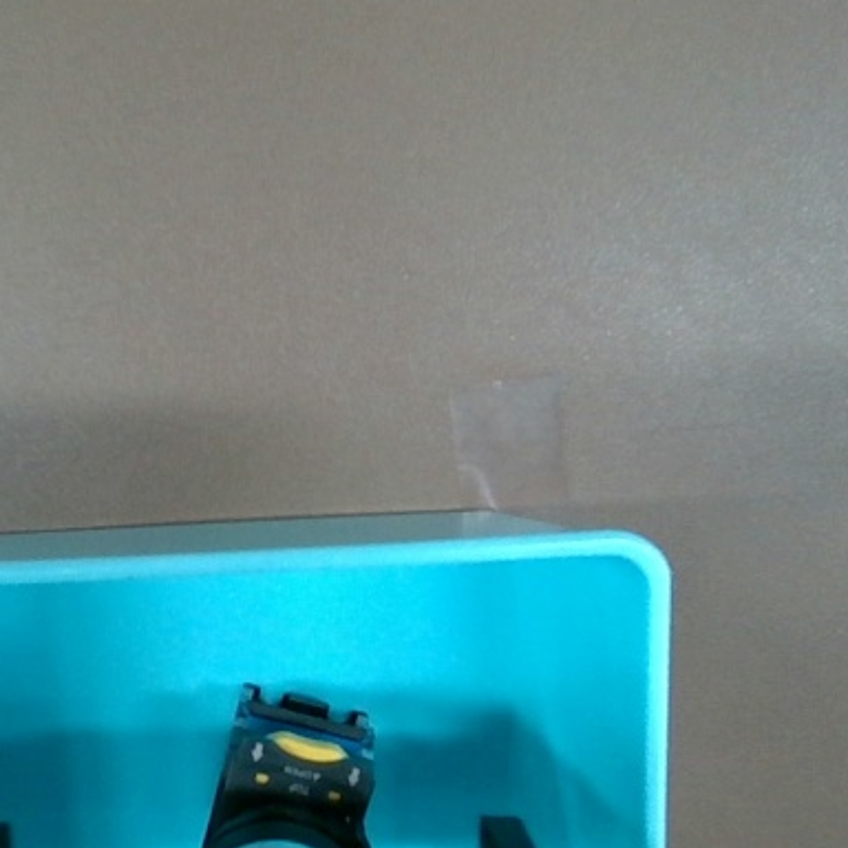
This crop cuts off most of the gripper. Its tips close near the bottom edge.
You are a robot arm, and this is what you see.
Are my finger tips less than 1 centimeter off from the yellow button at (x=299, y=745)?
No
